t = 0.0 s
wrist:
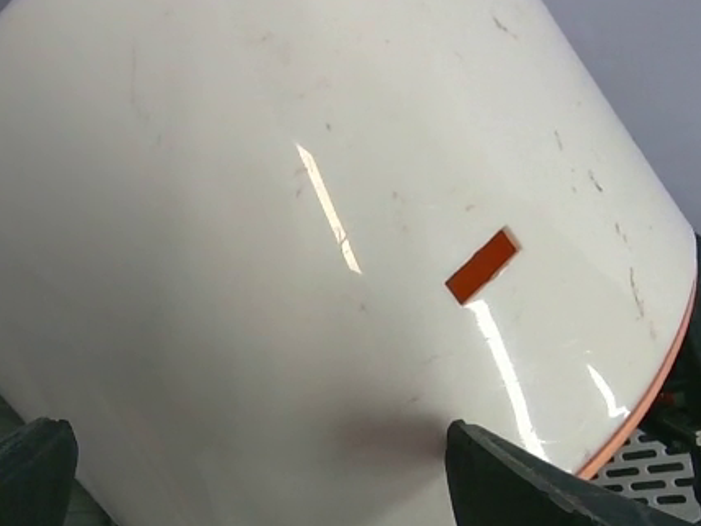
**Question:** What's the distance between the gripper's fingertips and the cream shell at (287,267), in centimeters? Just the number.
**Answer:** 3.8

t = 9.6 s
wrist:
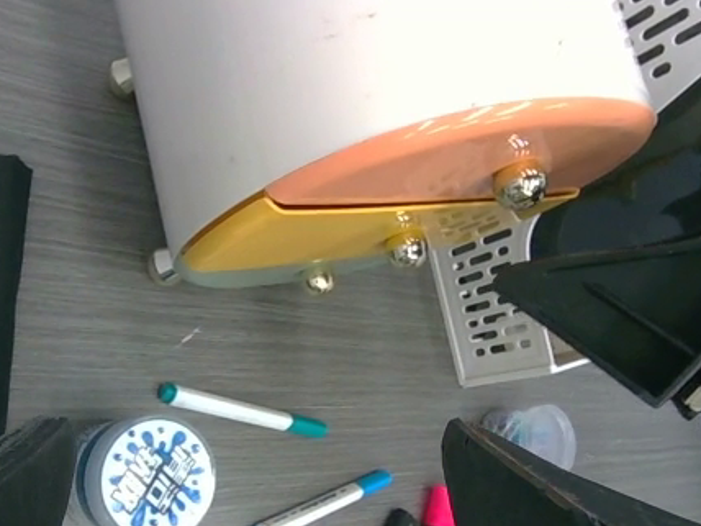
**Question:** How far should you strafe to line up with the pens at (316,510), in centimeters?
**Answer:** 3.5 right

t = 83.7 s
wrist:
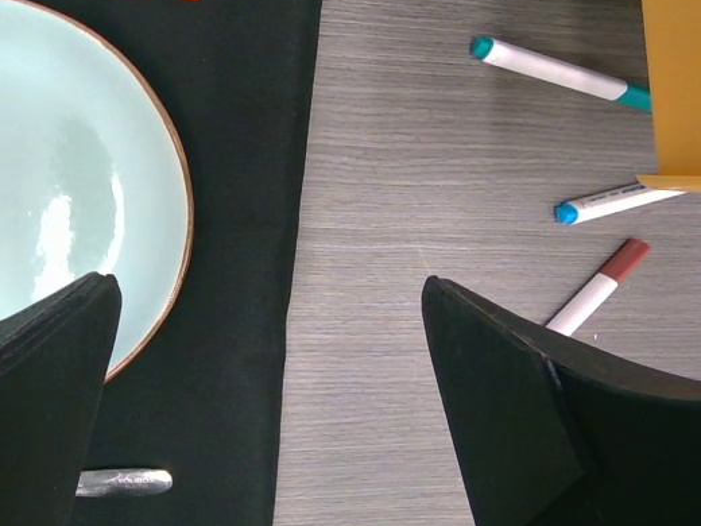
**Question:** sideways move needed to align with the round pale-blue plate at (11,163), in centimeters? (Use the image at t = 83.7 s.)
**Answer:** 12.8 left

